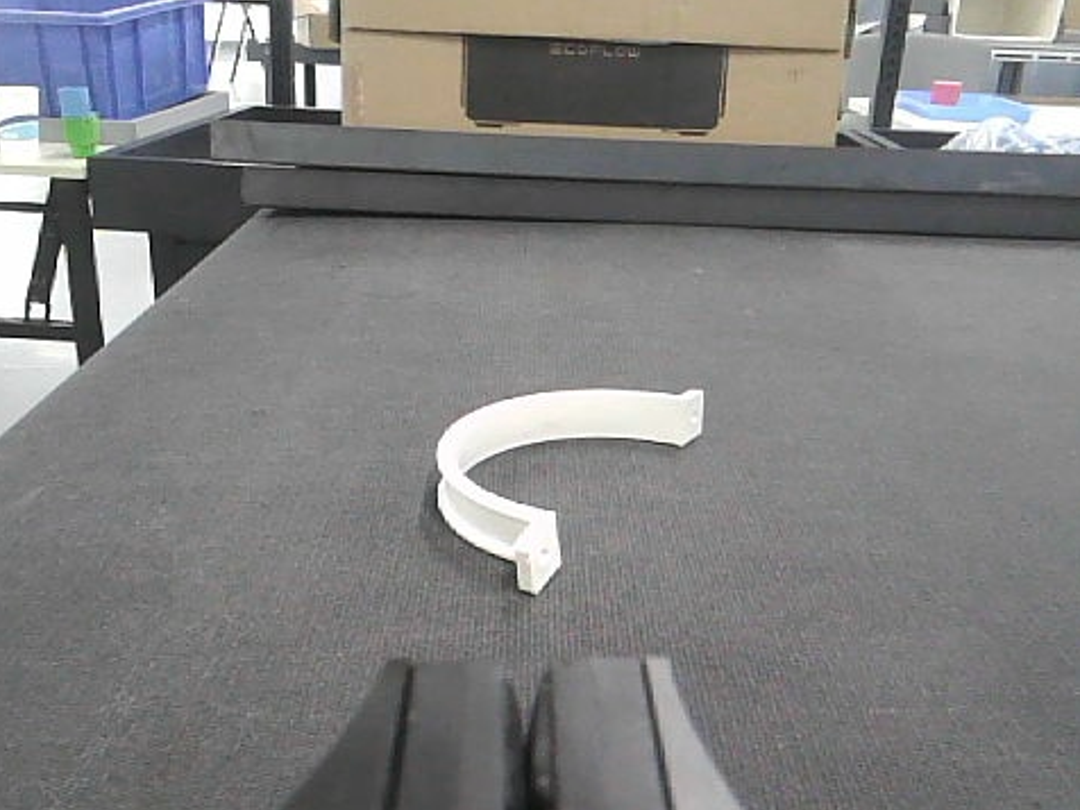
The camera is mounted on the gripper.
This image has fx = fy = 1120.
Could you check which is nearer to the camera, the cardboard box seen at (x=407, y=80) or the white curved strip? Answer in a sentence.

Comparing the cardboard box seen at (x=407, y=80) and the white curved strip, the smaller distance from the camera belongs to the white curved strip.

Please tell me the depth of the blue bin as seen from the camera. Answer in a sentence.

The depth of the blue bin is 66.4 inches.

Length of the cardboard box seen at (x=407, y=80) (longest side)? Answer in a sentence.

Based on the photo, the length of the cardboard box seen at (x=407, y=80) is estimated at 18.4 inches.

